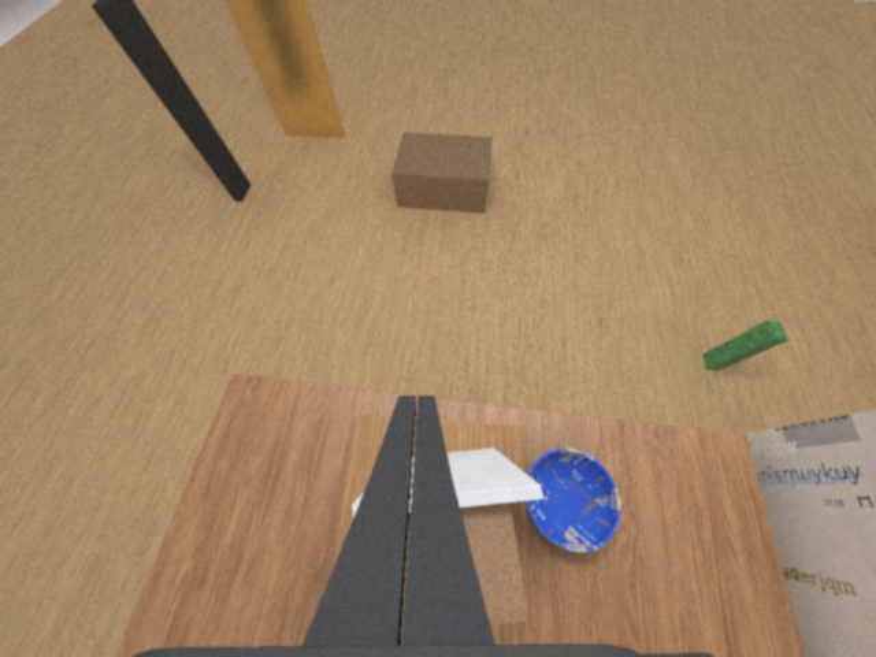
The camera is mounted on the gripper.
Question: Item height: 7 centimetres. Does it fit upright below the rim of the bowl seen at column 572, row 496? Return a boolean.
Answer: false

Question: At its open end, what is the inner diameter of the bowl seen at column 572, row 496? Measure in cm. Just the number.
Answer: 12

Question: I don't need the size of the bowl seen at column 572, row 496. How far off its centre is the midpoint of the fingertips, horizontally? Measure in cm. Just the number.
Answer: 20

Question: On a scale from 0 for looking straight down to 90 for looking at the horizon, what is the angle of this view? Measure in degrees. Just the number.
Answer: 26

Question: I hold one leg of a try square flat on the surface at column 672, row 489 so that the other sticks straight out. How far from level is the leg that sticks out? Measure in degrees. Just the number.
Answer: 90

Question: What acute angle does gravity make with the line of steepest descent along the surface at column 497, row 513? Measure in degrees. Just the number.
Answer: 90

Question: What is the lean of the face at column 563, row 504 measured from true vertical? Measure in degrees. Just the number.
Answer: 90

